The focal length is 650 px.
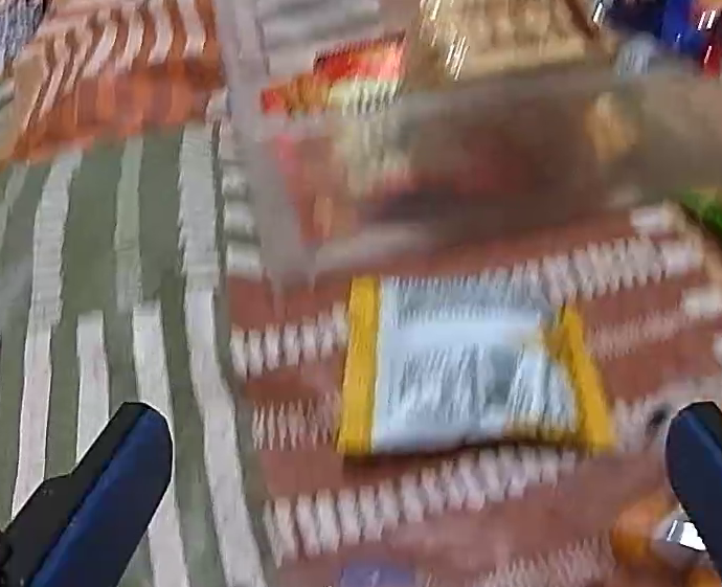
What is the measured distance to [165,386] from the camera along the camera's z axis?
22.6 centimetres

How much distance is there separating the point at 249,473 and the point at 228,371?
0.04m

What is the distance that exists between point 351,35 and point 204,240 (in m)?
0.19

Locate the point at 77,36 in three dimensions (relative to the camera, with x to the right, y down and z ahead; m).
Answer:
(-0.220, -0.189, 0.429)

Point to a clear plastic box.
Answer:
(473, 143)

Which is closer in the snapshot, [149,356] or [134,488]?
[134,488]

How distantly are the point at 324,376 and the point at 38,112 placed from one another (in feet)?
1.02

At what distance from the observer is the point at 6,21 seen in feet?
2.50

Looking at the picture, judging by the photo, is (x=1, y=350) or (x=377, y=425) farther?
(x=1, y=350)

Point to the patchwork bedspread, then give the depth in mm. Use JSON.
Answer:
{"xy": [54, 311], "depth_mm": 242}

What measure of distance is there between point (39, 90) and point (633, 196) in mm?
413

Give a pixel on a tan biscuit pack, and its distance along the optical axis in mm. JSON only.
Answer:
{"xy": [510, 28], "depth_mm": 208}

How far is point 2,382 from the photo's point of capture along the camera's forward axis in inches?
8.73

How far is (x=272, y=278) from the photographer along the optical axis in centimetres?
24.3

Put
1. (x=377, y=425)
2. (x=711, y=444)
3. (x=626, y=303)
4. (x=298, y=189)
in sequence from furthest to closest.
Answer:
(x=626, y=303) → (x=298, y=189) → (x=377, y=425) → (x=711, y=444)

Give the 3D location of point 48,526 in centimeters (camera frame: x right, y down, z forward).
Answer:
(-4.2, 3.2, 7.6)

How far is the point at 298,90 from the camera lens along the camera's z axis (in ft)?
1.18

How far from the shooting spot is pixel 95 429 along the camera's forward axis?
0.21 metres

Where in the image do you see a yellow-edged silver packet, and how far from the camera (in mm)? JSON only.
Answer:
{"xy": [473, 374], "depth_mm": 197}

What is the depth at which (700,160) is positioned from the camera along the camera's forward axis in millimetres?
262

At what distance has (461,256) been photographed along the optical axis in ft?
0.83
